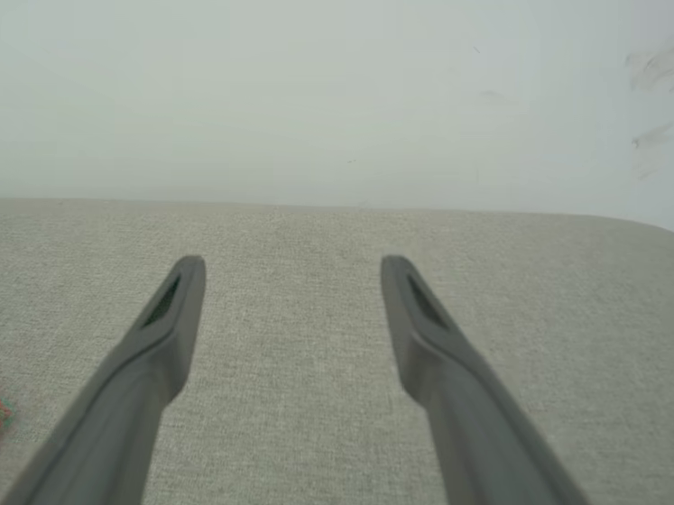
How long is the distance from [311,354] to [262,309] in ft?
0.17

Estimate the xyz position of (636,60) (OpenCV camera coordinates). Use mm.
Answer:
(346, -223, 535)

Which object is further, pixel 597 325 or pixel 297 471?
pixel 597 325

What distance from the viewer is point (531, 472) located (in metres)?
0.06

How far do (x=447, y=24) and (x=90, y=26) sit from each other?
1.386 feet

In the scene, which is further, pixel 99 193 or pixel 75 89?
pixel 99 193

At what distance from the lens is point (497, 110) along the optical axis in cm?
56.4

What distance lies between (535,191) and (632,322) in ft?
1.10

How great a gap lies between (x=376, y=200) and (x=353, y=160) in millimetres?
71

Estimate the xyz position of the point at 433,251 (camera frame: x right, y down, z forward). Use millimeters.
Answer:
(79, -2, 378)

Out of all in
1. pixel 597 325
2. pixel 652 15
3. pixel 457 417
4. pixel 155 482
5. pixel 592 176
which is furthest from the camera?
pixel 592 176

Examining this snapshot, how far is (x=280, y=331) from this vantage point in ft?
0.93

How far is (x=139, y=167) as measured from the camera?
1.954ft

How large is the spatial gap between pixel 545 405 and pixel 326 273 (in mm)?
163

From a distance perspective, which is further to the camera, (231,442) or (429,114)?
(429,114)

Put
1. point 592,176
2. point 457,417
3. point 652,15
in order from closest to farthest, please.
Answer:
point 457,417, point 652,15, point 592,176

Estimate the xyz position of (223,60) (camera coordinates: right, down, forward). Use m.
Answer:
(-0.139, -0.235, 0.521)

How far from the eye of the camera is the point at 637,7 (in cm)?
50.4

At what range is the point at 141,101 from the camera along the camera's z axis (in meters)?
0.54

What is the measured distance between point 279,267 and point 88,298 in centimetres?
14.1

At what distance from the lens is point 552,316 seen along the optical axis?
12.61 inches

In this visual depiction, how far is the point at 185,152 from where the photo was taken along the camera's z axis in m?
0.58

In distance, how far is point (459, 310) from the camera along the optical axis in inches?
12.44
